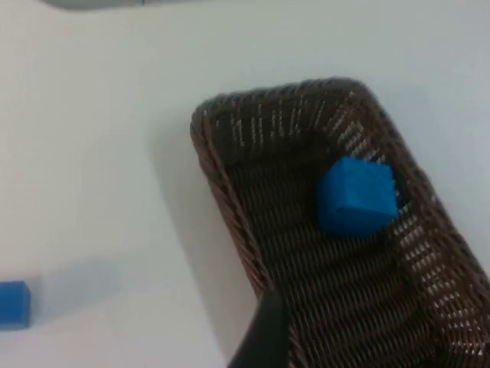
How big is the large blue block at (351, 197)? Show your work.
Actual size: about 7.1 cm
Endpoints: (315, 197), (396, 197)
Size in pixels = 396 - 315 = 81 px
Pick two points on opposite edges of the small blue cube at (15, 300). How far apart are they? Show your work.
Actual size: about 3.4 cm
Endpoints: (15, 280), (15, 329)
Size in pixels = 329 - 280 = 49 px
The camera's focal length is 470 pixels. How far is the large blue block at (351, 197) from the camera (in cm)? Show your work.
Distance from the camera = focal length * actual size / size in pixels = 470 * 7.1 / 81 = 41.2 cm
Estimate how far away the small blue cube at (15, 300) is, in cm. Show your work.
Distance from the camera = focal length * actual size / size in pixels = 470 * 3.4 / 49 = 32.6 cm
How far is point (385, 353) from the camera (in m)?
0.393
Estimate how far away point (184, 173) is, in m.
0.440
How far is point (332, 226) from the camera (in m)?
0.424
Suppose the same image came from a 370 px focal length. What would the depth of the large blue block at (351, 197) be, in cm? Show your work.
Distance from the camera = focal length * actual size / size in pixels = 370 * 7.1 / 81 = 32.4 cm
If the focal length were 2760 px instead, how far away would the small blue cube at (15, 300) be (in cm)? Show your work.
Distance from the camera = focal length * actual size / size in pixels = 2760 * 3.4 / 49 = 191.5 cm
